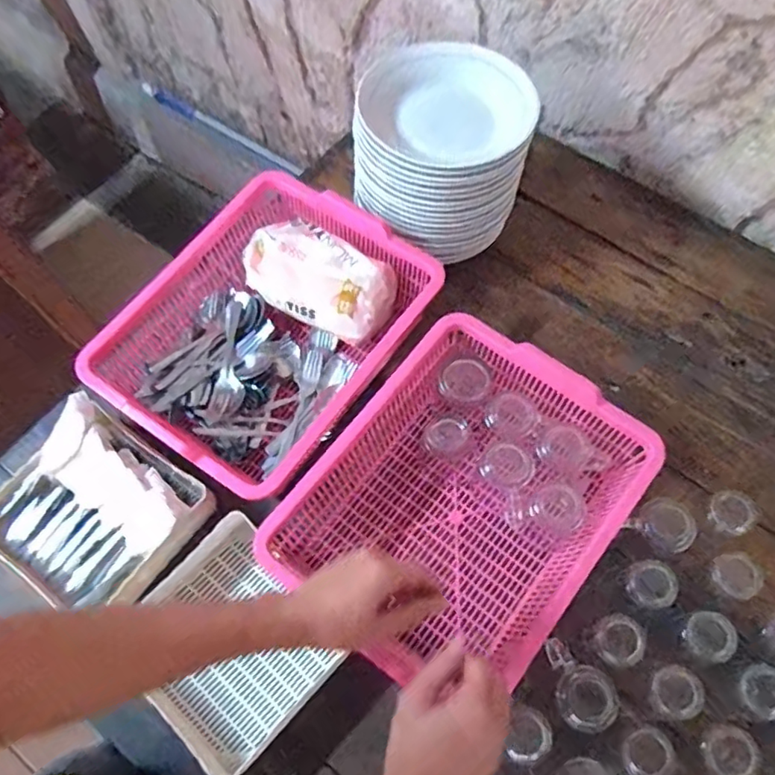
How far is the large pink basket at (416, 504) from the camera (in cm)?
68.8
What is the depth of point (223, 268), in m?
0.719
